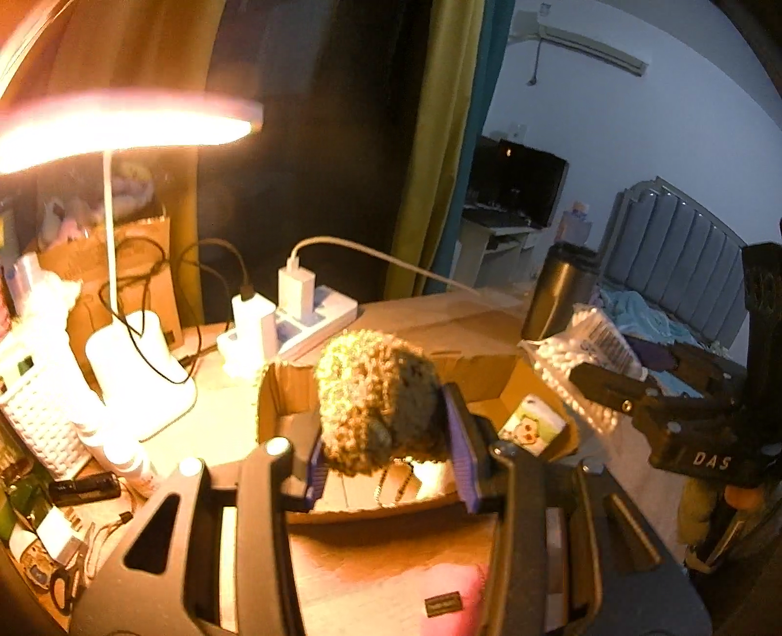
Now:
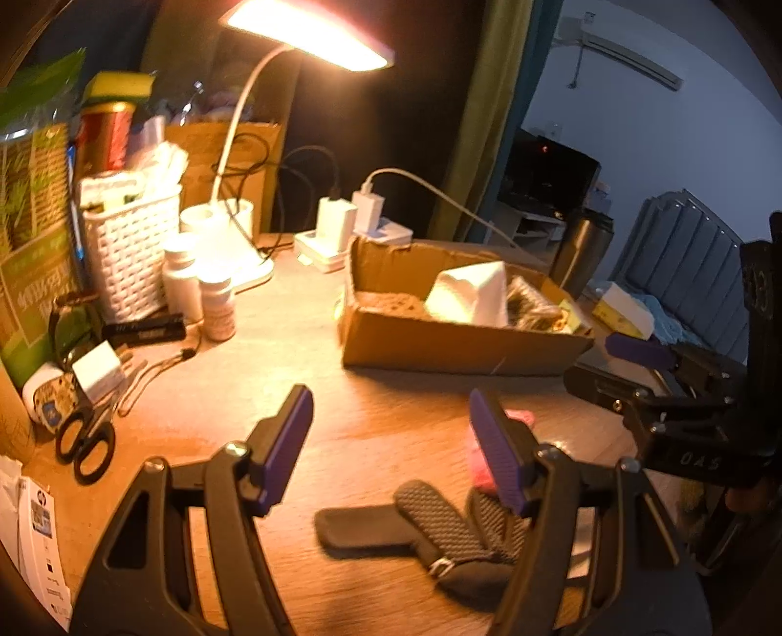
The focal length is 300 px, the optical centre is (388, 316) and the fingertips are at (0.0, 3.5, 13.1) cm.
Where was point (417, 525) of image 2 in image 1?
out of view
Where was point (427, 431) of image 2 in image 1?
[375, 590]
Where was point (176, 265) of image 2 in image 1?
[85, 433]
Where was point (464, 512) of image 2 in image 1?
out of view
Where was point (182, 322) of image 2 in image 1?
[112, 480]
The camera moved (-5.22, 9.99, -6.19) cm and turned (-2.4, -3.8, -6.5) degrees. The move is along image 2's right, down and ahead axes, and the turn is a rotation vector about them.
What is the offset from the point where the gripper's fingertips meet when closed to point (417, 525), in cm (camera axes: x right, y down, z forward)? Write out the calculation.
In image 1: out of view, so can't triangulate
Depth by eye ≈ 14.1 cm
Right of the camera ≈ 1.6 cm
Down from the camera ≈ 12.0 cm
Offset = (right, down, depth) - fingertips = (1.6, 12.0, 14.1) - (0.0, 3.5, 13.1) = (1.6, 8.5, 1.0) cm
Between the fingers? no
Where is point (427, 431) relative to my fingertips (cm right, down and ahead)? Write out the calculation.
In image 1: (375, 590)
Lens distortion: too large to triangulate
Depth by eye ≈ 21.8 cm
Right of the camera ≈ 3.0 cm
Down from the camera ≈ 8.8 cm
Offset = (right, down, depth) - fingertips = (3.0, 8.8, 21.8) - (0.0, 3.5, 13.1) = (3.0, 5.3, 8.7) cm
Between the fingers? no
